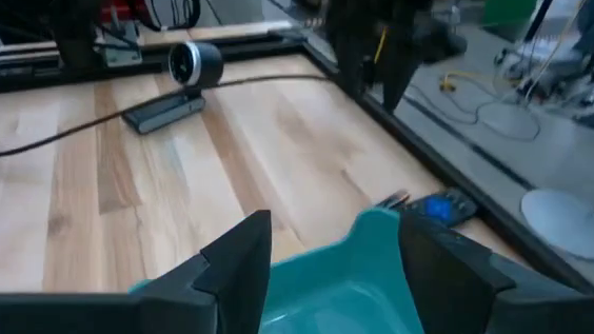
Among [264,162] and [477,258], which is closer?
[477,258]

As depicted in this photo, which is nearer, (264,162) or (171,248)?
(171,248)

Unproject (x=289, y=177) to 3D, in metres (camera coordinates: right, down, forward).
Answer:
(-0.009, 0.012, 0.389)

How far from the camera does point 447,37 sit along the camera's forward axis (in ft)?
1.108

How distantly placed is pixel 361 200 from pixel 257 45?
40.1cm

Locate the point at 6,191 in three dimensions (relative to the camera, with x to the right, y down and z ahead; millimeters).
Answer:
(-299, 25, 350)

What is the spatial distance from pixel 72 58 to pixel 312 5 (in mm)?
391

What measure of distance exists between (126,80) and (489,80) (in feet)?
9.656

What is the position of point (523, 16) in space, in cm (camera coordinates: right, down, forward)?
(246.7, -163.8, 362.4)

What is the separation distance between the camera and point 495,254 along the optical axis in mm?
70

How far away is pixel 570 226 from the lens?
1551 mm

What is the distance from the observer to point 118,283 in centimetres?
28.0

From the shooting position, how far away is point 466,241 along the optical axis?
0.079 meters

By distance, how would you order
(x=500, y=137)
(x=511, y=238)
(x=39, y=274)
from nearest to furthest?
(x=39, y=274) → (x=511, y=238) → (x=500, y=137)

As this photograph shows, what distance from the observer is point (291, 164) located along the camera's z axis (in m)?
0.407

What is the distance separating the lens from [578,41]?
2691 millimetres

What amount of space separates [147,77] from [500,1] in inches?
162.88

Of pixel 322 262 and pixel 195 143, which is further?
pixel 195 143

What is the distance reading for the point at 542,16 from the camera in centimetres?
284.9

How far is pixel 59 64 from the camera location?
0.518m

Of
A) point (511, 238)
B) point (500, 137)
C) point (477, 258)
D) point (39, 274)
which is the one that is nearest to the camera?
point (477, 258)

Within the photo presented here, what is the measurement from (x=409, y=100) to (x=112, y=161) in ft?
7.651

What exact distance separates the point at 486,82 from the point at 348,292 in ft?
9.729
